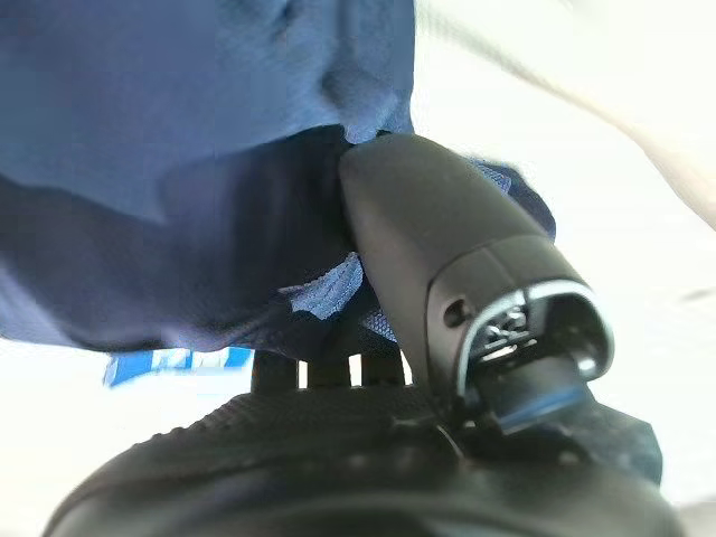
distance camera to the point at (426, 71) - 10.3 inches
